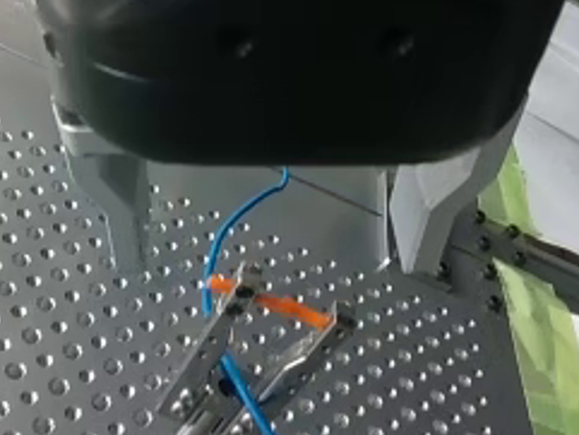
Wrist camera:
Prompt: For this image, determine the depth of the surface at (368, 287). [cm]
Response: 45.9

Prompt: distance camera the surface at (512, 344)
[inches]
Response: 19.1

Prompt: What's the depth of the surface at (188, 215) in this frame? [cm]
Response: 42.9

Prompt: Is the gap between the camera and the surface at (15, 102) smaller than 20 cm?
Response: no

